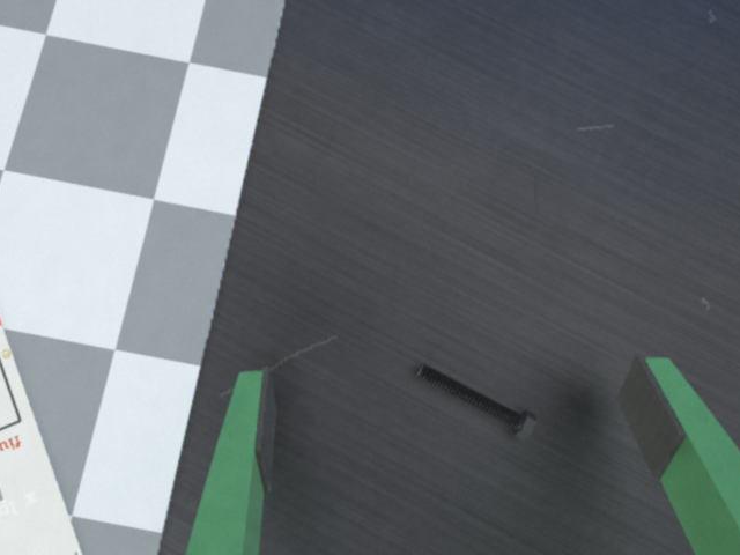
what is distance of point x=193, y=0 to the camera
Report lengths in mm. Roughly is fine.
123
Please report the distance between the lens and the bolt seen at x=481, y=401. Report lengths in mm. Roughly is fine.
112
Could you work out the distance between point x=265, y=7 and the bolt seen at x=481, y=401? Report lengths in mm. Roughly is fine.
93
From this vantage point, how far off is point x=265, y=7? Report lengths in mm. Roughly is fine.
125
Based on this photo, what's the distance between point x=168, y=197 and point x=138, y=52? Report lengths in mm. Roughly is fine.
32
